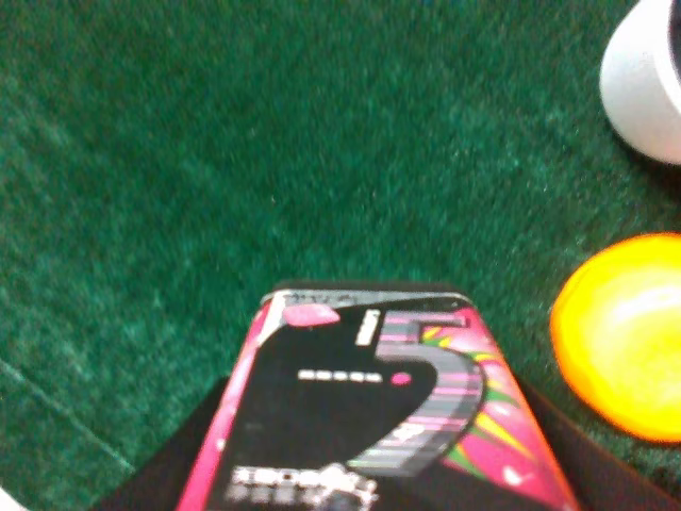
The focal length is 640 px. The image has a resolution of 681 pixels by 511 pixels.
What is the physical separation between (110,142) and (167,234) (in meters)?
0.052

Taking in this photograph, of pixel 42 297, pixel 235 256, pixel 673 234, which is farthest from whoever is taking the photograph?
pixel 42 297

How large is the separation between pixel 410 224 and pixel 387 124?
4.5 centimetres

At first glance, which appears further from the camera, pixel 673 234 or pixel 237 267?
pixel 237 267

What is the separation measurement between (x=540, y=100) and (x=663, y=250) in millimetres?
82

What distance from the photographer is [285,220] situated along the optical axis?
29.6 centimetres

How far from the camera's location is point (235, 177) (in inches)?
11.76

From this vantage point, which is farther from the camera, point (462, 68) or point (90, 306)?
point (90, 306)

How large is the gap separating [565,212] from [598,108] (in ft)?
0.144

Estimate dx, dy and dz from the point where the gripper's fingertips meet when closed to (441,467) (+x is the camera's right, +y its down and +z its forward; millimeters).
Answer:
(8, -5, -40)

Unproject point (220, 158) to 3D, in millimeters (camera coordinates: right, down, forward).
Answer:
(-55, -47, 299)

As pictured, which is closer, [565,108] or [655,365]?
[655,365]

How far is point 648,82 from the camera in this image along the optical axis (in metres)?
0.182

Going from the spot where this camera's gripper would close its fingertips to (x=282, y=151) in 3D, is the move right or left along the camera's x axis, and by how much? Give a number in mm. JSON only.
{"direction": "left", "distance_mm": 30}

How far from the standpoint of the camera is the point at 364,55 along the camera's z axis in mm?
281

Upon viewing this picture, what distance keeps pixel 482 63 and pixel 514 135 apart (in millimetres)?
33

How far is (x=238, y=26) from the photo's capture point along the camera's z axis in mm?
291

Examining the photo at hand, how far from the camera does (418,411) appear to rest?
8.9 centimetres

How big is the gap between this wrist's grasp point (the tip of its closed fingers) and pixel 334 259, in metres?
0.177

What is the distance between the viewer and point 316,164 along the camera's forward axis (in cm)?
29.0

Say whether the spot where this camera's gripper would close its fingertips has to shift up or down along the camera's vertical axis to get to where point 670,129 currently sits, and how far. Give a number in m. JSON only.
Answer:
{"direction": "up", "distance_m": 0.068}

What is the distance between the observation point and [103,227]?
0.315 metres

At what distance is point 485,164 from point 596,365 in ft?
0.315

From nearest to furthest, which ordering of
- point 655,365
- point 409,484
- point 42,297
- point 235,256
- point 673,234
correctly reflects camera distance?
point 409,484, point 655,365, point 673,234, point 235,256, point 42,297

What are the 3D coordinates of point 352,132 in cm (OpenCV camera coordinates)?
(0.7, -5.6, 28.6)

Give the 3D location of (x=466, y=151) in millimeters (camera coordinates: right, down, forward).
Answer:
(55, -46, 277)

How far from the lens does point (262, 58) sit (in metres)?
0.290
